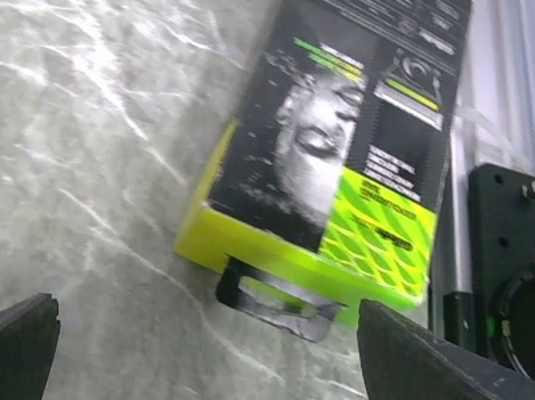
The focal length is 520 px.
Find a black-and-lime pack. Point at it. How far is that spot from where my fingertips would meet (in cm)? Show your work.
Where the fingertips would meet: at (206, 309), depth ≈ 14.9 cm
Black-and-lime pack: at (318, 194), depth ≈ 20.7 cm
Forward = object depth − fingertip depth = 20.7 − 14.9 = 5.8 cm
Right of the fingertips ≈ 4.2 cm
Down from the fingertips ≈ -3.9 cm
Distance = √(forward² + right² + down²) = √(5.8² + 4.2² + (-3.9)²) = 8.2 cm
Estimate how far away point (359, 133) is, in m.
0.22
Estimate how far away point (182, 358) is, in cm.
22.8
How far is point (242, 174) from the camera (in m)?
0.20
